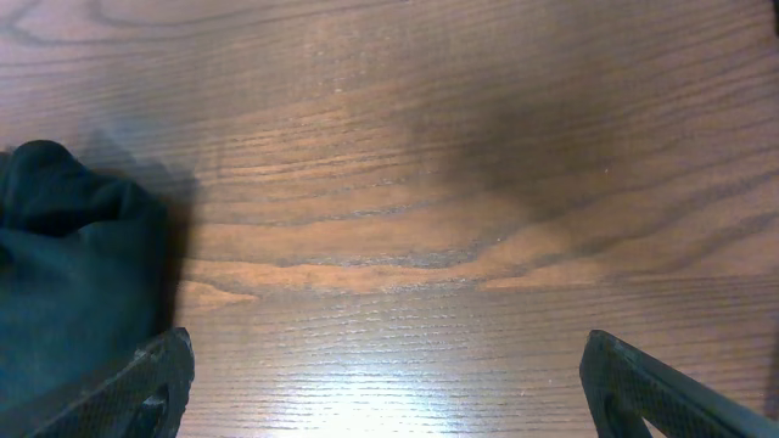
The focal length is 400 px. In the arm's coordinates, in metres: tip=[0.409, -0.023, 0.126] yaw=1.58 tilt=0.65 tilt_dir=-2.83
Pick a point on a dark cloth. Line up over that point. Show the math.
Dark cloth: at (82, 219)
Going straight down, the gripper lands at: (439, 323)
Offset right in the image: about -0.223 m
Offset up in the image: about 0.061 m
Image right, in the arm's axes = (cos(yaw), sin(yaw)) = (cos(1.58), sin(1.58)) = (-0.009, 1.000)
Image up, in the arm's axes = (-sin(yaw), cos(yaw)) = (-1.000, -0.009)
Move = offset right * image right + offset up * image up = -0.223 * (-0.009, 1.000) + 0.061 * (-1.000, -0.009) = (-0.059, -0.224) m
Goal = tip + move = (0.409, -0.023) + (-0.059, -0.224) = (0.350, -0.247) m
Distance to move = sqrt((-0.059)^2 + (-0.224)^2) = 0.232 m
Lined up to begin with (within 0.02 m)? 0.232 >= 0.02, so no
